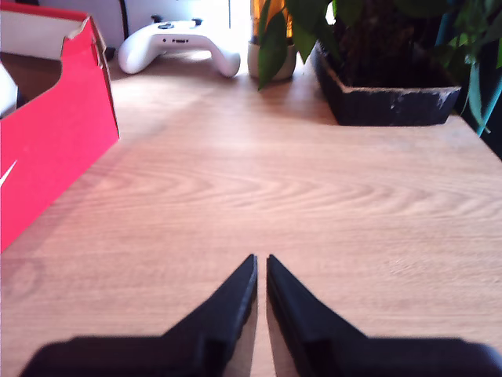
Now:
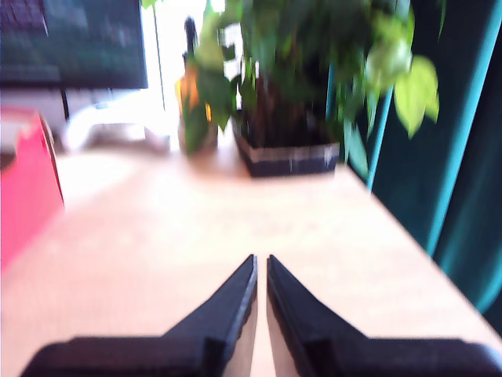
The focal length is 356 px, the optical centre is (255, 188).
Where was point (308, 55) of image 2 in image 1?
out of view
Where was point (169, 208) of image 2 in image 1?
[235, 152]
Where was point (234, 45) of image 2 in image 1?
out of view
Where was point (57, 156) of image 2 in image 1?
[113, 77]
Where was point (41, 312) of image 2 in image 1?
[86, 270]
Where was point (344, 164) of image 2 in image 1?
[459, 116]
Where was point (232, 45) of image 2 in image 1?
out of view
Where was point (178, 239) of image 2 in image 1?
[246, 195]
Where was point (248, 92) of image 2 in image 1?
[348, 4]
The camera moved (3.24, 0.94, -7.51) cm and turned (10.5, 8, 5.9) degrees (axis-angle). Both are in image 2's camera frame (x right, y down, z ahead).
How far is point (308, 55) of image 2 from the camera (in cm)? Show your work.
Same point in image 1: out of view, so can't triangulate
Depth by eye ≈ 43.2 cm
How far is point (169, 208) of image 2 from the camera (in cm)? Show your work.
Same point in image 1: (235, 152)
Lens distortion: small
Without the rotation = (235, 152) rotated by (-10.5, -8, -5.9) degrees = (184, 222)
Shift in x = 184 − 169 = 15 px
Pixels from centre = 184 − 255 = -71 px
Depth = (focal length × move right − pixels from centre × move ahead) / shift = (356 × 3.24 − (-71) × (-7.51)) / 15 = (1153.44 − 533.21) / 15 = 620.23 / 15 = 41.3 cm
